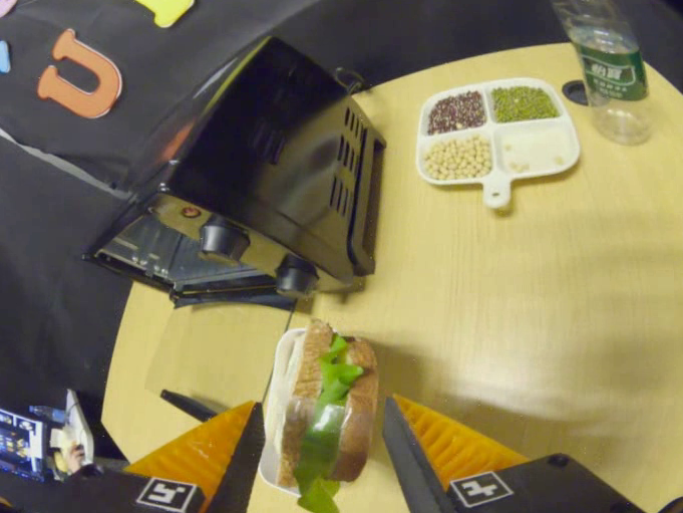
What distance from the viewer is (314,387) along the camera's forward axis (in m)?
0.131

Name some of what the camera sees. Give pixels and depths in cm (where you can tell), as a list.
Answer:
- sandwich (325, 410): 12.3 cm
- small white tray (273, 405)
- oven (265, 169): 20.3 cm
- water bottle (601, 48)

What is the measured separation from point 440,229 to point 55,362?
1.428 metres

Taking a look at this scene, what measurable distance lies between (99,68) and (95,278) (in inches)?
33.04

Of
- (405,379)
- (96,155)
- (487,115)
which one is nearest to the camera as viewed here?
(405,379)

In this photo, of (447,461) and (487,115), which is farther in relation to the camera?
(487,115)

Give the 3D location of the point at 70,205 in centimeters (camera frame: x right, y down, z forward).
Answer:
(-98.2, -23.8, 86.3)

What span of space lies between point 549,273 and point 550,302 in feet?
0.081

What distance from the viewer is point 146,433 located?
1.325 feet

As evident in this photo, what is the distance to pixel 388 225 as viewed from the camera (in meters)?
0.302

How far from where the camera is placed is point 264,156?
0.669 ft

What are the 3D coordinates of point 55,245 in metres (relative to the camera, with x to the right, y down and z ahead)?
(-1.000, -0.067, 0.806)

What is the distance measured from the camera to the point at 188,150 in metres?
0.162

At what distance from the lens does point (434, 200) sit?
0.289 meters

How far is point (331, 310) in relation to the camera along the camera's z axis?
291 mm

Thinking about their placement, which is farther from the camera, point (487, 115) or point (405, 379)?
point (487, 115)

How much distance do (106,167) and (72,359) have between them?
87.6cm

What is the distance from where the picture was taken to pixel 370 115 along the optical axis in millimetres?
417
